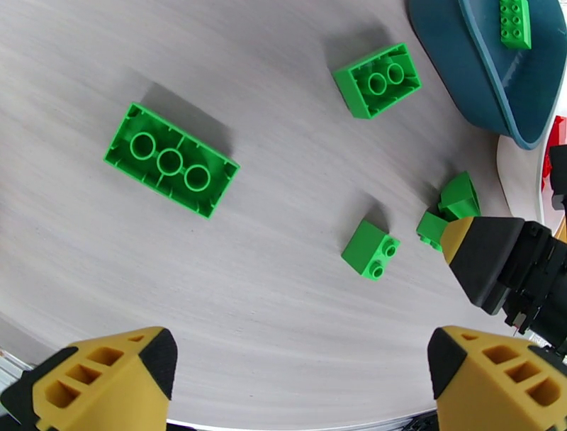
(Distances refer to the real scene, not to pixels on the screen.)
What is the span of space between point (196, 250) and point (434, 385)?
0.146 m

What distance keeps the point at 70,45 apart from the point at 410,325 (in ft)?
1.210

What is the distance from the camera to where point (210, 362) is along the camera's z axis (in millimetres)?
202

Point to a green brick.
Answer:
[515, 23]

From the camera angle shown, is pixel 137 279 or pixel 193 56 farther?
pixel 137 279

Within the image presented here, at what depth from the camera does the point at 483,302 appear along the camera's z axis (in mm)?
146

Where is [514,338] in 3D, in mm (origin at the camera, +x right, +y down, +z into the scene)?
(72, 41, 67)

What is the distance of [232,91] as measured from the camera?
15.1cm

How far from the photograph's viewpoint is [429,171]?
0.719ft

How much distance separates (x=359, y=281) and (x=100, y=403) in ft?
0.678

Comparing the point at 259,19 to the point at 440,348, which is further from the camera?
the point at 259,19

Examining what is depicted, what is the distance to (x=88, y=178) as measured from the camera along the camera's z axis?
13.5 centimetres

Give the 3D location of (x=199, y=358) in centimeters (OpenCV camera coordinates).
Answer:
(-7.0, 11.2, 19.7)

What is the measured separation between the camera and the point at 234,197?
0.560 ft

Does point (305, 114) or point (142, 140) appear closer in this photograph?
point (142, 140)

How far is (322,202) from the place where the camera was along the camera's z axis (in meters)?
0.193

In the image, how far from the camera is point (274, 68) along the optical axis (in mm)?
155

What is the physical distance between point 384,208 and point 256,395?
200mm
